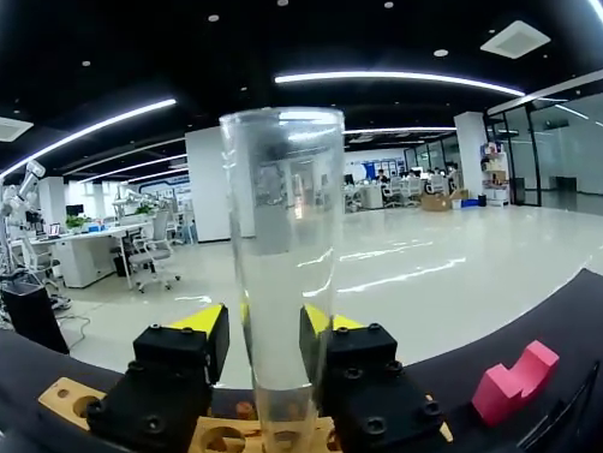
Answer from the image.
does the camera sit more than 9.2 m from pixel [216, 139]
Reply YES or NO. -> NO.
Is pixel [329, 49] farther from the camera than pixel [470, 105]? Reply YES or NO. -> NO.
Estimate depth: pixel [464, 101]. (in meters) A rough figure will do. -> 4.4 m.
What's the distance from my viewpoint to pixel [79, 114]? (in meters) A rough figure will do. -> 2.5 m.
